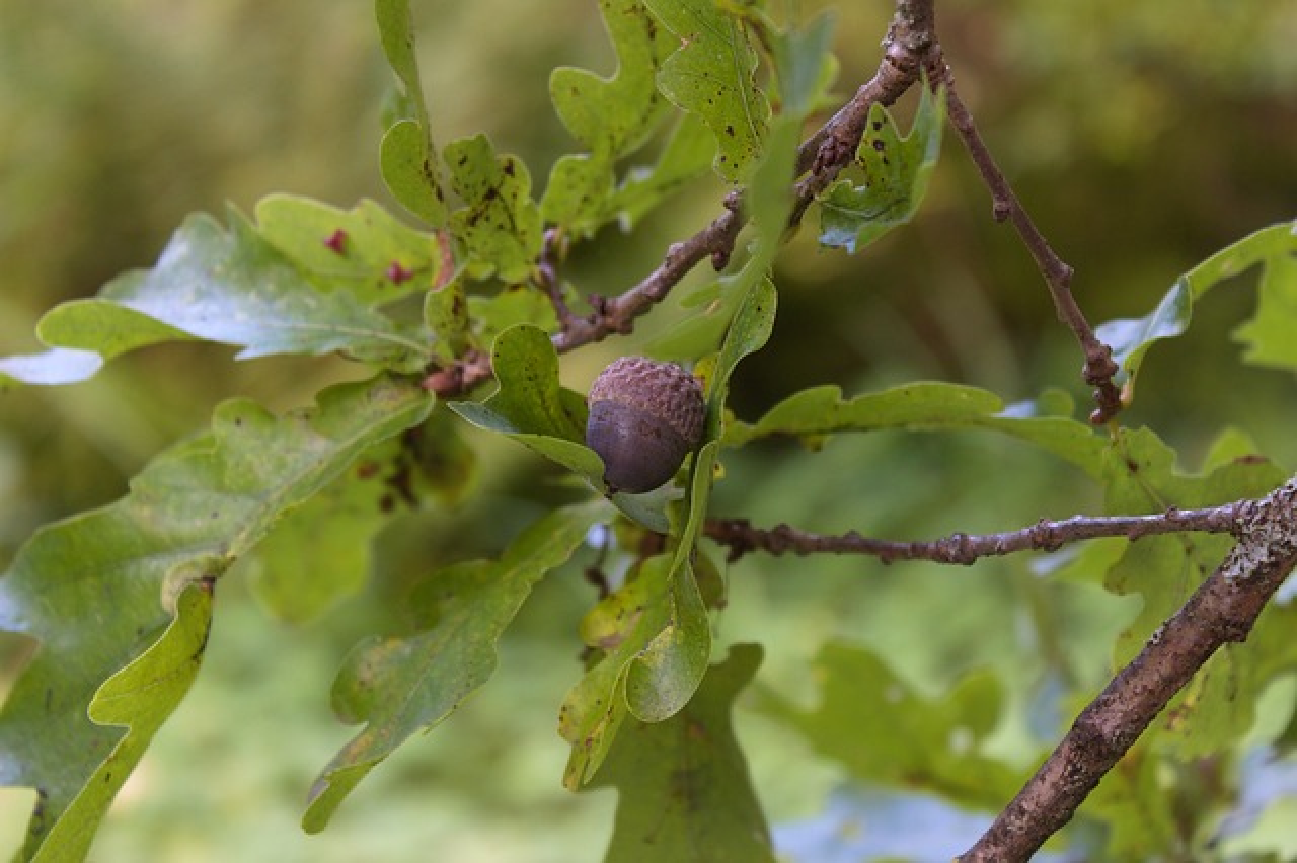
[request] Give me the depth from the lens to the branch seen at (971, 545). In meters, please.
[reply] 0.360
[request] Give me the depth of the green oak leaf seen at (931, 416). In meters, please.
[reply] 0.386
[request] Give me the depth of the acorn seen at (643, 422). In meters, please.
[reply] 0.354
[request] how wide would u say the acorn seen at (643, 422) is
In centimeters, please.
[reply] 1.9
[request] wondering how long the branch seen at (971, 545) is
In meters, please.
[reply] 0.087
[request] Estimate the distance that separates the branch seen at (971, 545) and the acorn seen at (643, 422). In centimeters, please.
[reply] 5.9
